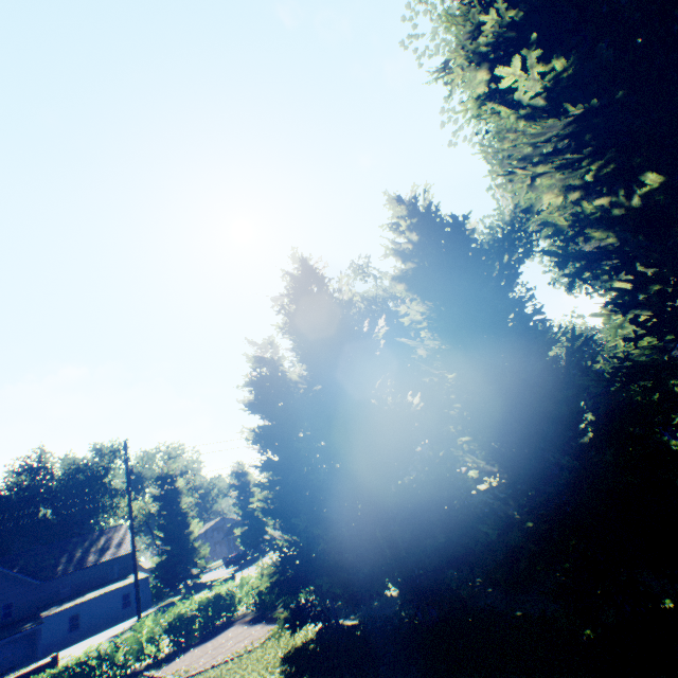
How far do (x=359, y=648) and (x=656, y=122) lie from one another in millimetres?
14545

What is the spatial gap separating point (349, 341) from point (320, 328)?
119cm

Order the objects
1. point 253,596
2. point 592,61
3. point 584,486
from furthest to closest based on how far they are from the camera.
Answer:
point 253,596 → point 592,61 → point 584,486

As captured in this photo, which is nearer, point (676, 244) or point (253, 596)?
point (676, 244)

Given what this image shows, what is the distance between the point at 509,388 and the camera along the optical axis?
836 cm

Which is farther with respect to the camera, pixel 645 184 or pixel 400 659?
pixel 400 659

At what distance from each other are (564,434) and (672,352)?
270cm

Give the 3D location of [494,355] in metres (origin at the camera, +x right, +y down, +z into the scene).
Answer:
(4.09, 0.43, 8.94)

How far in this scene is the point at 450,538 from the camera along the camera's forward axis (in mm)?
10117

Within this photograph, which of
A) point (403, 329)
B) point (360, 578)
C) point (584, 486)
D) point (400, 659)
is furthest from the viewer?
point (403, 329)

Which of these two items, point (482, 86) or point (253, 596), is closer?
point (482, 86)

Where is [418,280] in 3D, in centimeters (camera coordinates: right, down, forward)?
(239, -176, 1014)

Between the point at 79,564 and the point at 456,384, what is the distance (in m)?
57.1

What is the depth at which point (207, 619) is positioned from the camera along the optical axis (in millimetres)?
19000

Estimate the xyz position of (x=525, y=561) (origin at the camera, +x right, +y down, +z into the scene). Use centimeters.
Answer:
(377, 450, 684)

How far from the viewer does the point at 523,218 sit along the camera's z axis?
18859 millimetres

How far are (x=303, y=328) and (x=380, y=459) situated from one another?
221 inches

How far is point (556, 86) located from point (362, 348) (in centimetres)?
841

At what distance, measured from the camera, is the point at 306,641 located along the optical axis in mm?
12258

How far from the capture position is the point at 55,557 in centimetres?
4369

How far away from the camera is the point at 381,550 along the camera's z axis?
9.12 metres

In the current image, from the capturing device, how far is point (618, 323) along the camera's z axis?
8484 millimetres

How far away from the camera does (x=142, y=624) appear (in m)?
17.4
